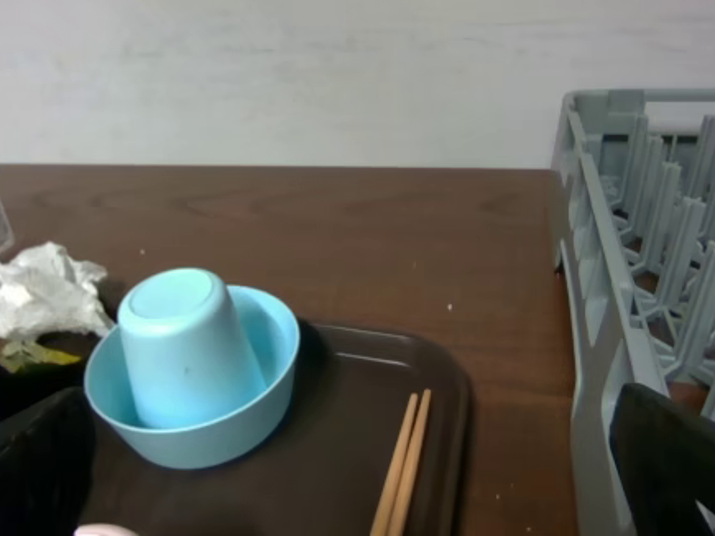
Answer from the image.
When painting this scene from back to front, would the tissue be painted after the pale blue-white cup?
No
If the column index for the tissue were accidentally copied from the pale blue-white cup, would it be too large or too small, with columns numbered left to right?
Too large
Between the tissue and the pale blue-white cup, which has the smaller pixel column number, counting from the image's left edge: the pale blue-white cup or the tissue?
The tissue
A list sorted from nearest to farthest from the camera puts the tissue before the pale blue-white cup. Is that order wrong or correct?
Wrong
